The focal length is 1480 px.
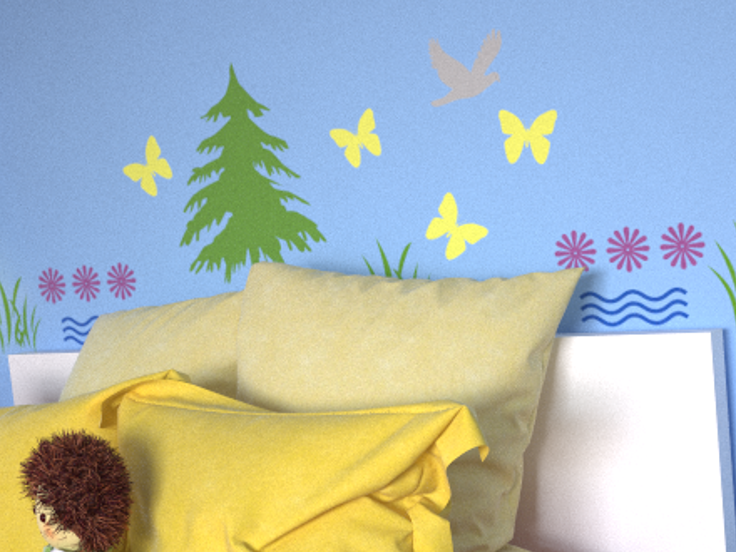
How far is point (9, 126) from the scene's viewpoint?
319cm

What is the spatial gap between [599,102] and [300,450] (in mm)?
811

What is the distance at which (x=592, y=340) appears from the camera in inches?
93.8

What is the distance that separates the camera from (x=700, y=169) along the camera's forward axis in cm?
234

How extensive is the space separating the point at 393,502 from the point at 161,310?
0.83 meters

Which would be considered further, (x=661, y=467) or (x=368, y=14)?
(x=368, y=14)

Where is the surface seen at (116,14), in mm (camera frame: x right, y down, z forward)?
(-486, -507, 2995)

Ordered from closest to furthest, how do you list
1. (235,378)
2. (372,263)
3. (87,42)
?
(235,378) → (372,263) → (87,42)

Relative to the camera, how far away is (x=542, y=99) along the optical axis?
8.16ft

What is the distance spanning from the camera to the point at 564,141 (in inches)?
97.4

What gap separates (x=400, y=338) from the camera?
7.60ft

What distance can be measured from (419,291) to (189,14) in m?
0.84

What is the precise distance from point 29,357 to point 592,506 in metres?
1.29

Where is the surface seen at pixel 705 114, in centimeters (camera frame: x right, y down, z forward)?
(53, -26, 233)

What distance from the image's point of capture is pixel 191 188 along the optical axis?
2933mm

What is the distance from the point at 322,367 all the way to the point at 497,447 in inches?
12.0

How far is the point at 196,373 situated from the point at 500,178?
62 centimetres

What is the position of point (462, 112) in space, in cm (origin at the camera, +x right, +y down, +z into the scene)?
(16, -28, 258)

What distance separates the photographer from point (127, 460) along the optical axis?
2.22 meters

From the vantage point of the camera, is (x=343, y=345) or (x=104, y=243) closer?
(x=343, y=345)

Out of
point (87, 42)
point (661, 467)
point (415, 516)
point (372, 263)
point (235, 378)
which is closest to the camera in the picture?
point (415, 516)

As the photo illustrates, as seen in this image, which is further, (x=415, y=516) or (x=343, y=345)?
(x=343, y=345)

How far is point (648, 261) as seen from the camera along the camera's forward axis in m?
2.41
